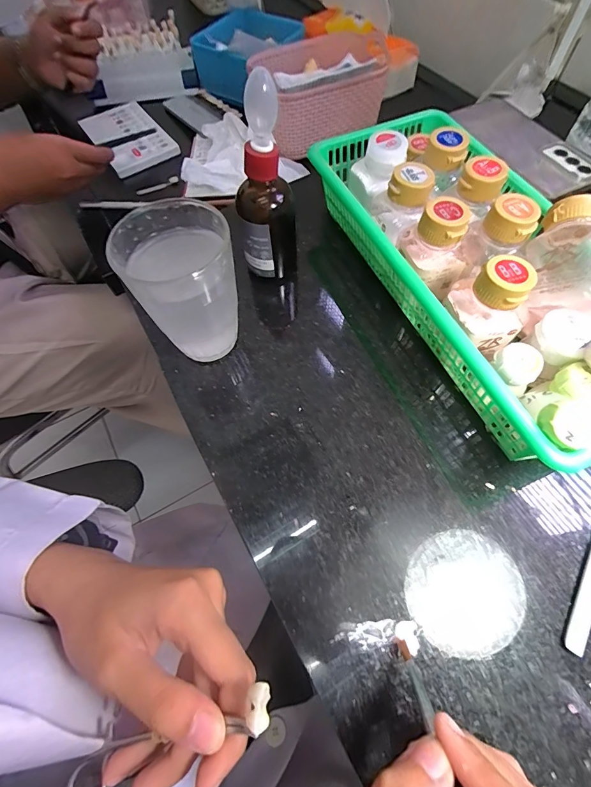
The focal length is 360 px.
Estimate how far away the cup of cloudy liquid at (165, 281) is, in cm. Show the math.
Endpoints: (192, 199), (193, 360)
True size ≈ 10.8 cm
Size in pixels = √((193 − 192)² + (360 − 199)²) = 161 px
Depth = focal length × true size / size in pixels = 360 × 10.8 / 161 = 24.1 cm
